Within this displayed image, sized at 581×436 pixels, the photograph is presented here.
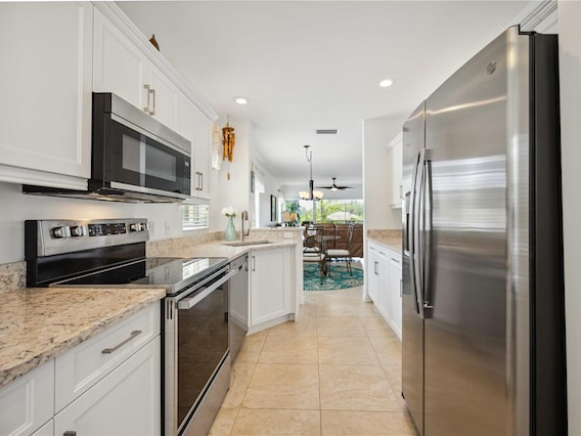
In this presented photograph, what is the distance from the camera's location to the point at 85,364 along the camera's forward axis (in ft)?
2.57

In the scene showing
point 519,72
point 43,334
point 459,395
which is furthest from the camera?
point 459,395

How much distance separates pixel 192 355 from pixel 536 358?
4.39 ft

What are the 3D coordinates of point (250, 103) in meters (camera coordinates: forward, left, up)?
(3.51, 0.48, 1.38)

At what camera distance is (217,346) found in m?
1.78

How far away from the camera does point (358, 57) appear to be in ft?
8.06

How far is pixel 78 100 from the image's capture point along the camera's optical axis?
3.75ft

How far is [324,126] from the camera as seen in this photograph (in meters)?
4.53

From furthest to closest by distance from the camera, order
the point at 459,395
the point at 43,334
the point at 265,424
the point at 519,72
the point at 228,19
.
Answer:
1. the point at 228,19
2. the point at 265,424
3. the point at 459,395
4. the point at 519,72
5. the point at 43,334

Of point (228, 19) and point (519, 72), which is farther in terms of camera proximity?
point (228, 19)

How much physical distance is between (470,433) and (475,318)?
44 centimetres

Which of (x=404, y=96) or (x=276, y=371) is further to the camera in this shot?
(x=404, y=96)

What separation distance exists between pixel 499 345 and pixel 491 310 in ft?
0.36

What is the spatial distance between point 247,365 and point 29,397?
1.95m

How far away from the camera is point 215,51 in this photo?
2.40 metres

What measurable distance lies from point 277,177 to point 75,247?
30.8ft

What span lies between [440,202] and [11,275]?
1.77 m

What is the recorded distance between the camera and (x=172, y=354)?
1182 millimetres

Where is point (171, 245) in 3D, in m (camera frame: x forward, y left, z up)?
(2.48, 1.00, -0.23)

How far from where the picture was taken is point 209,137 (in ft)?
8.70

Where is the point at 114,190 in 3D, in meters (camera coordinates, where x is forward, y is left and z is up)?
(1.33, 0.80, 0.12)

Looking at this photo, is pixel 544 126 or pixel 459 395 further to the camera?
pixel 459 395

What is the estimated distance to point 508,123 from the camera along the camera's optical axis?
2.97ft
